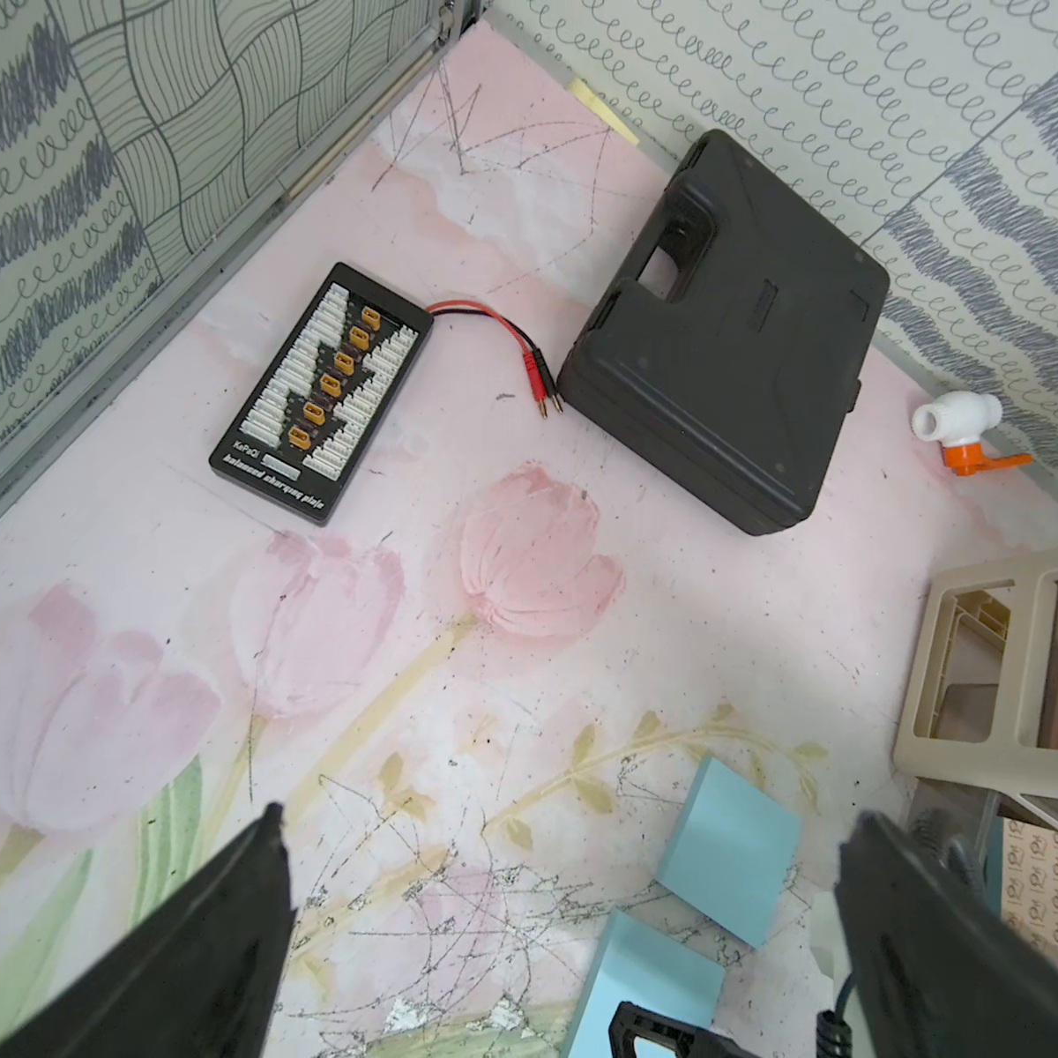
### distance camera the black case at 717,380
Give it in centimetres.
38.5 centimetres

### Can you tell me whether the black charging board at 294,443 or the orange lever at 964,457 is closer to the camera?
The black charging board

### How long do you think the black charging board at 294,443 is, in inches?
5.5 inches

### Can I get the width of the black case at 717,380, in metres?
0.188 metres

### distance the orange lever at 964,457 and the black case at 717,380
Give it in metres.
0.281 metres

